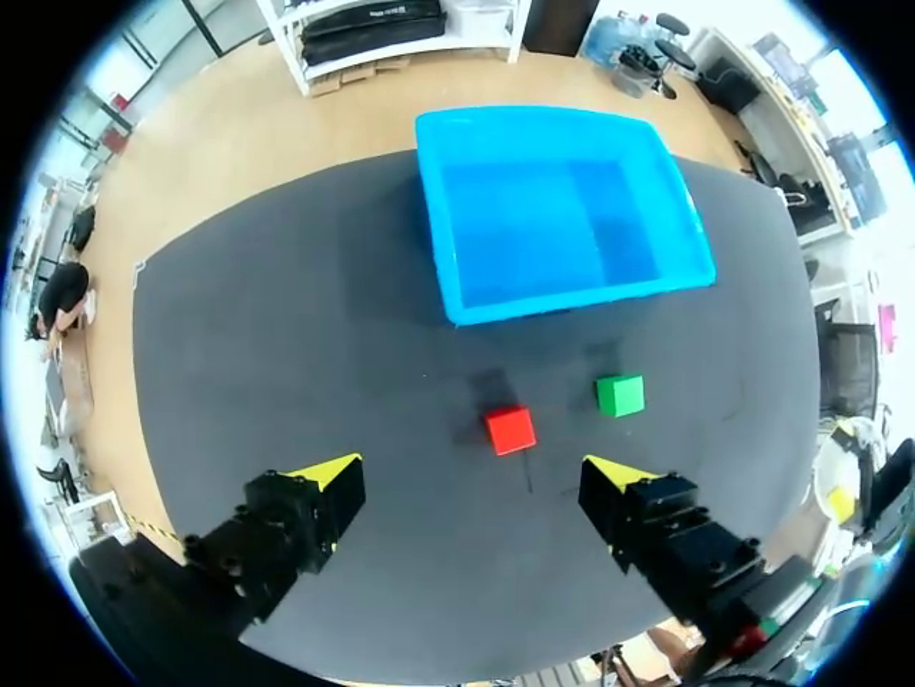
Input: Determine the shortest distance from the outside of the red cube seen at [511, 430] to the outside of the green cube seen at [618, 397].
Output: 2.6 inches
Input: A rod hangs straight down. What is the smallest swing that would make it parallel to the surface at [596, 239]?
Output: 89 deg
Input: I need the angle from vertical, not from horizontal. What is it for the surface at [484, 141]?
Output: 4 deg
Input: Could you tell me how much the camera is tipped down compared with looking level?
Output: 86 deg
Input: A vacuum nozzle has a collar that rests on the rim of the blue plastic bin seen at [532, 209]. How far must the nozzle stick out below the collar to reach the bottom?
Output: 2.7 inches
